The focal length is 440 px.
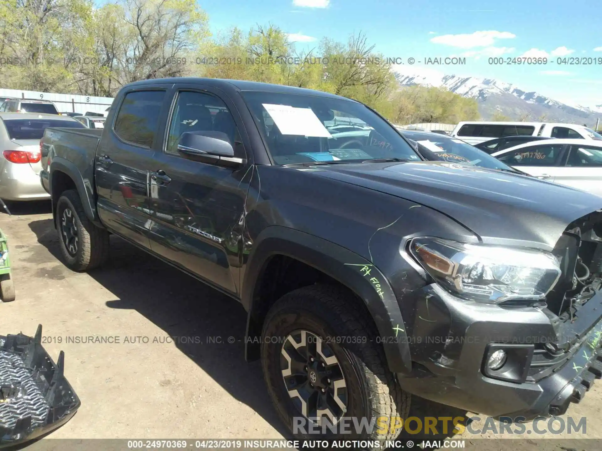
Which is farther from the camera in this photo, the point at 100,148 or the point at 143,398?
the point at 100,148

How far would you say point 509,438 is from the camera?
2.64 metres

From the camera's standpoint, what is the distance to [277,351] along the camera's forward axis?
2.44 metres

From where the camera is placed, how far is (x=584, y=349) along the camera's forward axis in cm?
204

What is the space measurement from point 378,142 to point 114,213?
7.62 ft

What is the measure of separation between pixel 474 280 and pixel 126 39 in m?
41.4

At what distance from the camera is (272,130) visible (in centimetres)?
277

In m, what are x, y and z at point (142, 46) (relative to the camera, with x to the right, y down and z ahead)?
(-13.43, -15.21, 37.50)

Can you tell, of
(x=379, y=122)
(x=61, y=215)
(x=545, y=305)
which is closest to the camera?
(x=545, y=305)

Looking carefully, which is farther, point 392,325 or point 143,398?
point 143,398

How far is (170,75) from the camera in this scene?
3738cm

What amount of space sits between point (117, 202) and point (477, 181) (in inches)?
113

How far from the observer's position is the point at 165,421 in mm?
2600

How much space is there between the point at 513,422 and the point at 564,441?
35.7 inches

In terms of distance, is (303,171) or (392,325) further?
(303,171)

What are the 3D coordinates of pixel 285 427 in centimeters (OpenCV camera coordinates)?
(-9, 116, 254)

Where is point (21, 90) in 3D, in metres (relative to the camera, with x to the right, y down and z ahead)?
(-17.93, -8.65, 28.42)

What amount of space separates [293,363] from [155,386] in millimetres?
1123

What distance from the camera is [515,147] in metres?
8.42

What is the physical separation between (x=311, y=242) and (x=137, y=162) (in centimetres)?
201

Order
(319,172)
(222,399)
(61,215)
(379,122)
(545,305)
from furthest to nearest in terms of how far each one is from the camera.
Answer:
1. (61,215)
2. (379,122)
3. (222,399)
4. (319,172)
5. (545,305)

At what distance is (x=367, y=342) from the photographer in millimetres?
1977

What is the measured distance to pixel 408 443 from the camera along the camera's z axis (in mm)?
2547
